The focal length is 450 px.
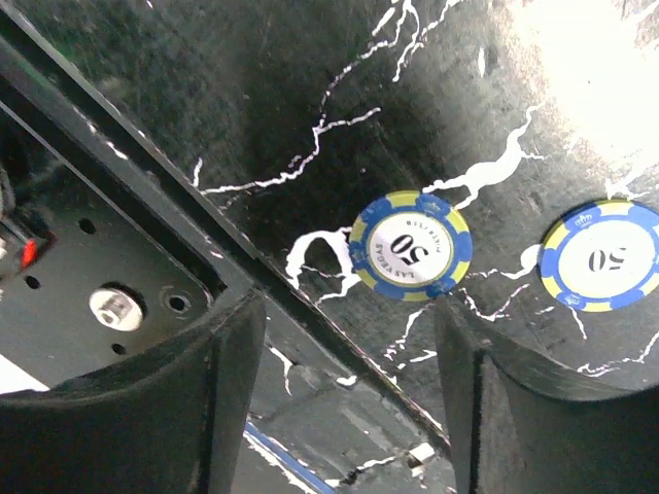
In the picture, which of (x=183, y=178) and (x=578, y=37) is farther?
(x=183, y=178)

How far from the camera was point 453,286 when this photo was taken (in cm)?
15.1

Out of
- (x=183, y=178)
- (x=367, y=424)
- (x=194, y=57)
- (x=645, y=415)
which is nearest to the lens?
(x=645, y=415)

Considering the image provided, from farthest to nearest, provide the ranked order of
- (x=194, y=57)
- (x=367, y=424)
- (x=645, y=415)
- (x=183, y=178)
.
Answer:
(x=367, y=424) → (x=183, y=178) → (x=194, y=57) → (x=645, y=415)

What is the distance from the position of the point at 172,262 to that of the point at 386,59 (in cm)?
10.2

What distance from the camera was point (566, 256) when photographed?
0.444 feet

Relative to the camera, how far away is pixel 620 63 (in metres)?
0.11

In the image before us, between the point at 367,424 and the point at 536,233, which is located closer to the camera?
the point at 536,233

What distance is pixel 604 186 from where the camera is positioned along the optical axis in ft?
0.41

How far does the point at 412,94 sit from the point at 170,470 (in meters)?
0.10

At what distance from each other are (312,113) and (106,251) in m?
0.09

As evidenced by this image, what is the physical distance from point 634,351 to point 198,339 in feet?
0.48

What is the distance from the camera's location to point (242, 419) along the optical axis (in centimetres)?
12.1

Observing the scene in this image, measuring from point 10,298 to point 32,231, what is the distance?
0.135 ft

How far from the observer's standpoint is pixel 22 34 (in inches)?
5.39

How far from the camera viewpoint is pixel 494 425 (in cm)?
7.0

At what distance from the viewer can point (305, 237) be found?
0.15 m

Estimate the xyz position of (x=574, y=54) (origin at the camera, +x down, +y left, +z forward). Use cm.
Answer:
(-5.0, -6.3, 10.9)

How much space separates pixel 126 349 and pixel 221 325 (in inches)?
4.03

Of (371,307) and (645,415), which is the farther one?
(371,307)

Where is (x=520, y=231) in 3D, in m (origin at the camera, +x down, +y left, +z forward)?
(-0.005, -0.060, 0.136)

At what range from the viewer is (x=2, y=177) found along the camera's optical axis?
0.482ft

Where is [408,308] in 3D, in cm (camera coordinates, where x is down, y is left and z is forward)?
(2.2, -2.9, 15.9)

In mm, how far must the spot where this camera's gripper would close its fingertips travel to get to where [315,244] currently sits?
23

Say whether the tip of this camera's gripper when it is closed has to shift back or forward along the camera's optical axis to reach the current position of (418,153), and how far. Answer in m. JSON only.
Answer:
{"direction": "back", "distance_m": 0.019}

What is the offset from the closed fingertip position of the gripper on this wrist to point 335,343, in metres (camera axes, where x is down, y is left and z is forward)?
(0.019, 0.003, 0.029)

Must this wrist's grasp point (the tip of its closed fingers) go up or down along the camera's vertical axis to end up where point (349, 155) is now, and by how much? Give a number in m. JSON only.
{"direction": "up", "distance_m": 0.047}
